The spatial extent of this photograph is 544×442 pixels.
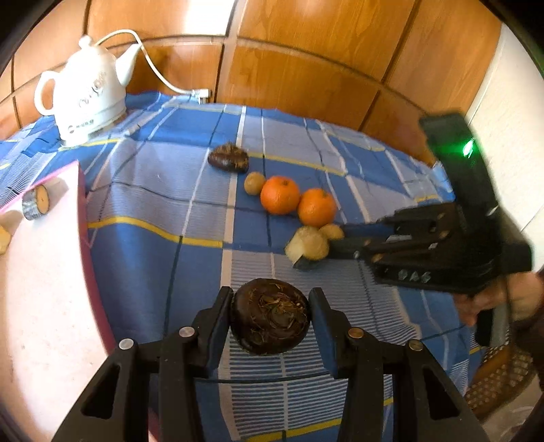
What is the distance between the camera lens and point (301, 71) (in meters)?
0.362

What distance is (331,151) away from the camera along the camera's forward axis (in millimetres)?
350

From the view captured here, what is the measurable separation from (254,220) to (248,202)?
1.05 inches

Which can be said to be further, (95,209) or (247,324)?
(95,209)

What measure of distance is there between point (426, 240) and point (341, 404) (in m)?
0.132

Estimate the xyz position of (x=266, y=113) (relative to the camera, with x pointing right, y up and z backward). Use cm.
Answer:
(-1.0, 26.4, -38.8)

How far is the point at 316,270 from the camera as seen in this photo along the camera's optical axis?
18.6cm

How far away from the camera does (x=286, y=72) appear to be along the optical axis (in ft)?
1.196

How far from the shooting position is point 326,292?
0.173 m

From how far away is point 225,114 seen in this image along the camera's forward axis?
0.350 meters

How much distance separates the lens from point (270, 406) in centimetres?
10.4

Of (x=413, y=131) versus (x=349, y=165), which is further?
(x=413, y=131)

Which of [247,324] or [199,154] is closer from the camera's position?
[247,324]

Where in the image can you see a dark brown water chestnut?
[270, 318]

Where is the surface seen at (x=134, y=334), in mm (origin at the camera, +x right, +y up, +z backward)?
(-87, -62, -102)

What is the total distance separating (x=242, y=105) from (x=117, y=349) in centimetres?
47.6

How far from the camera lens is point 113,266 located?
0.407 ft

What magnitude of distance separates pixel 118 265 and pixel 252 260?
4.34 inches
